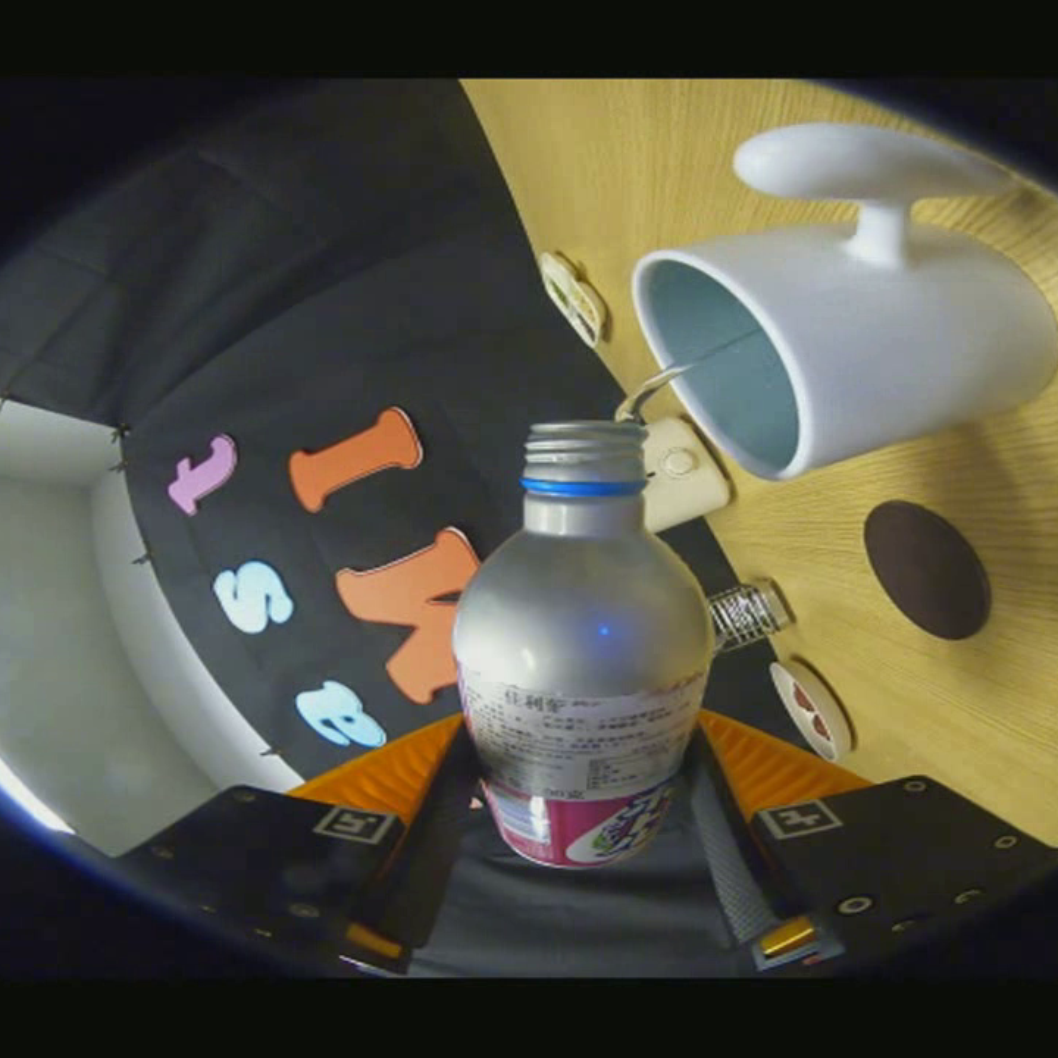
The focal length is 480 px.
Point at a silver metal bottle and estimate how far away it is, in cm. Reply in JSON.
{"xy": [581, 626], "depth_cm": 9.6}
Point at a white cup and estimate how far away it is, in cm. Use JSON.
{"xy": [880, 328], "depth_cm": 8.6}
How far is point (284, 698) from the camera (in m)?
0.923
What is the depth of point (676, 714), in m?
0.106
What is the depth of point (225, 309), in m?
0.673
